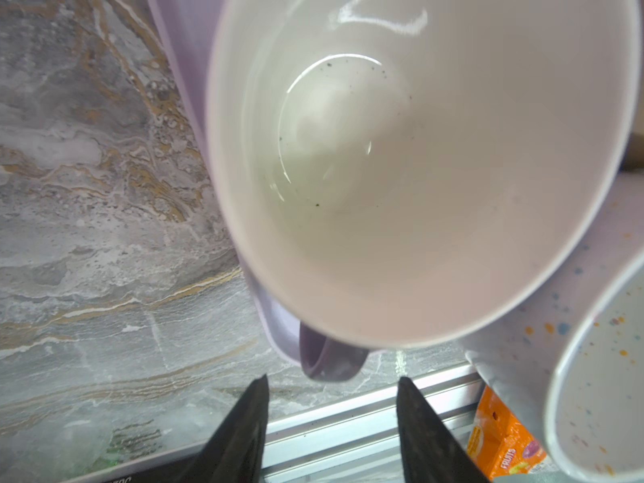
Q: Compute the depth of point (641, 365) in camera coordinates. Measure in m. Leave out the unit.
A: 0.104
Q: Compute the depth of point (453, 423) in camera coordinates. Measure in m. Leave out the unit.
A: 0.214
Q: Compute the depth of point (78, 19) in camera coordinates. Measure in m. Leave out the unit.
A: 0.108
Q: Compute the depth of point (140, 238) in camera coordinates. Measure in m. Leave out the unit.
A: 0.138
